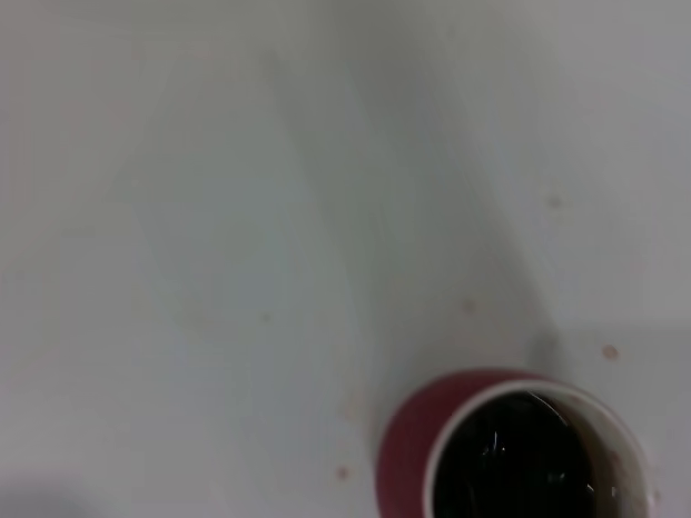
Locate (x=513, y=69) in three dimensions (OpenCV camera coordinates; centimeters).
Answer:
(8.6, -9.7, 34.7)

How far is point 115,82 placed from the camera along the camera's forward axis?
326 mm

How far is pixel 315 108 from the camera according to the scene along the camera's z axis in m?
0.33

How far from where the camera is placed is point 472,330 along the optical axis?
12.49 inches

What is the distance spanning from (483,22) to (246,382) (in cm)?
21.8

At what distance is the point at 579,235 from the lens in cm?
33.2

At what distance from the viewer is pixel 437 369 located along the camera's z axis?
1.024 feet

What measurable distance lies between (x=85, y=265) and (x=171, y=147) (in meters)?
0.07

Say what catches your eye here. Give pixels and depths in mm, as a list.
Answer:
- cup (503, 452): 283 mm

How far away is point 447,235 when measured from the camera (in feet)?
1.07

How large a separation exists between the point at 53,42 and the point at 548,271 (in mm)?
262

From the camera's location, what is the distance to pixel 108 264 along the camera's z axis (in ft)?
1.01

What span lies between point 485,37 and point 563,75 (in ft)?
0.15

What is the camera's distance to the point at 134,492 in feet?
0.95

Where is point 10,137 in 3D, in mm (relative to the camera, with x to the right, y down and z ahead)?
(-155, -56, 316)
